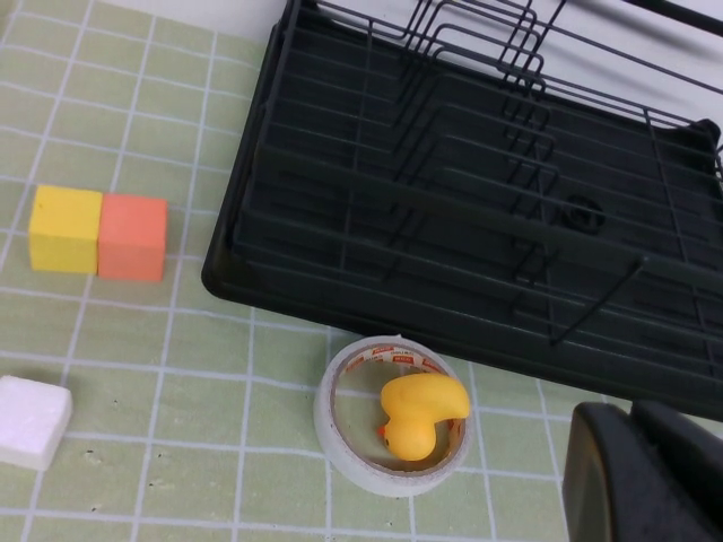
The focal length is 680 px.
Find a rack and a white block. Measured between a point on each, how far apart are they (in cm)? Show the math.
Rack: at (475, 216), depth ≈ 35.5 cm
White block: at (28, 421), depth ≈ 33.5 cm
Offset in the image plane ≈ 24.4 cm
Depth offset = 35.5 − 33.5 = 2.0 cm
Straight-line distance = √(offset in the image plane² + depth offset²) = √(24.4² + 2.0²) = 24.5 cm
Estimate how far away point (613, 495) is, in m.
0.083
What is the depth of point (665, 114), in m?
0.689
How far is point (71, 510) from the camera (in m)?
0.343
